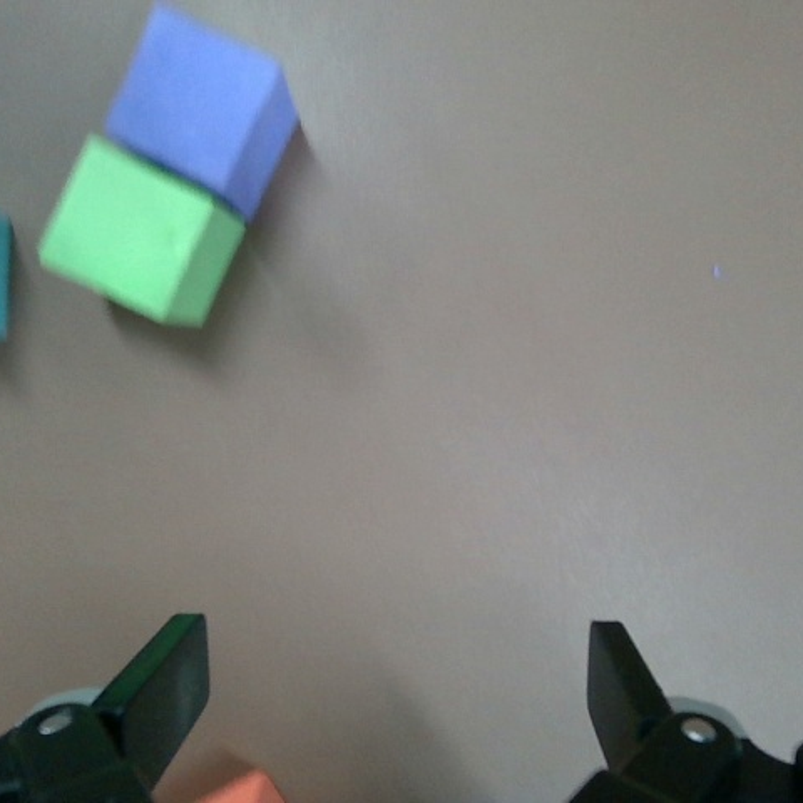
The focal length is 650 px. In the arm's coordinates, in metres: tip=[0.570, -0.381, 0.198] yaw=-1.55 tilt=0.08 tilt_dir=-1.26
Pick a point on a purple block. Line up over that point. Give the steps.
Purple block: at (203, 107)
Where the gripper would land: (394, 496)
Error right in the picture ≈ -0.081 m
Error up in the picture ≈ 0.191 m
Picture right, in the arm's axes = (cos(yaw), sin(yaw)) = (cos(-1.55), sin(-1.55)) = (0.021, -1.000)
Picture up, in the arm's axes = (-sin(yaw), cos(yaw)) = (1.000, 0.021)
Move = error right × picture right + error up × picture up = -0.081 × (0.021, -1.000) + 0.191 × (1.000, 0.021) = (0.189, 0.085) m
New position = tip + move = (0.570, -0.381) + (0.189, 0.085) = (0.759, -0.296) m
Length of the move = √(0.189² + 0.085²) = 0.207 m
Lined up before the move (within 0.02 m)? 0.207 ≥ 0.02, so no
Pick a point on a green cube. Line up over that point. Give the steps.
Green cube: at (139, 235)
Where the gripper would land: (394, 496)
Error right in the picture ≈ -0.111 m
Error up in the picture ≈ 0.134 m
Picture right, in the arm's axes = (cos(yaw), sin(yaw)) = (cos(-1.55), sin(-1.55)) = (0.021, -1.000)
Picture up, in the arm's axes = (-sin(yaw), cos(yaw)) = (1.000, 0.021)
Move = error right × picture right + error up × picture up = -0.111 × (0.021, -1.000) + 0.134 × (1.000, 0.021) = (0.132, 0.114) m
New position = tip + move = (0.570, -0.381) + (0.132, 0.114) = (0.702, -0.267) m
Length of the move = √(0.132² + 0.114²) = 0.174 m
Lined up before the move (within 0.02 m)? 0.174 ≥ 0.02, so no
